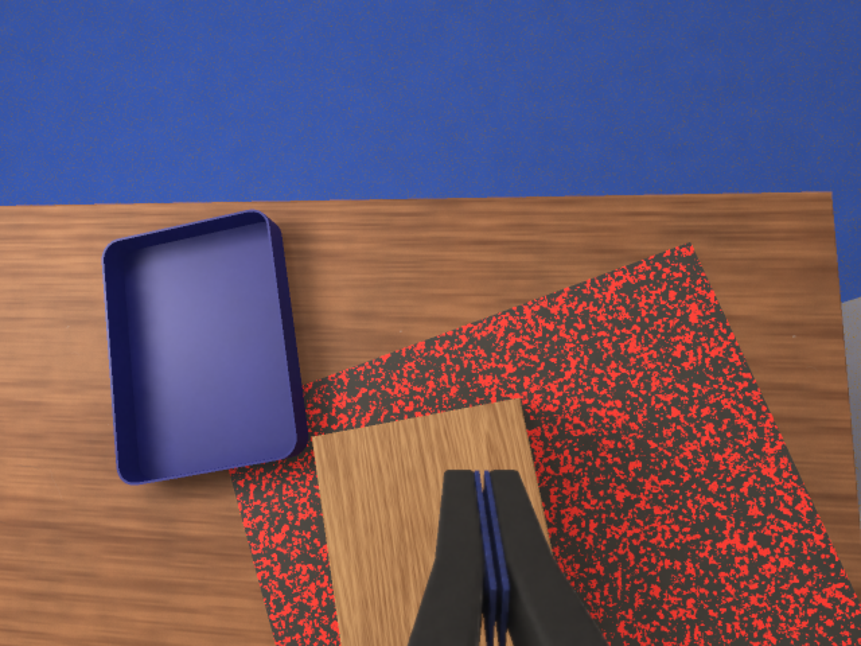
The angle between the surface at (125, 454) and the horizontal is 90 degrees.
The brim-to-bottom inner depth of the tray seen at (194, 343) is 2.2 cm.
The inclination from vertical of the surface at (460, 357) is 90 degrees.
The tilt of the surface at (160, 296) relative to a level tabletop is 0 degrees.
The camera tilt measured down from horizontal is 78 degrees.
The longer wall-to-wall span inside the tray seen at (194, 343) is 17.8 cm.
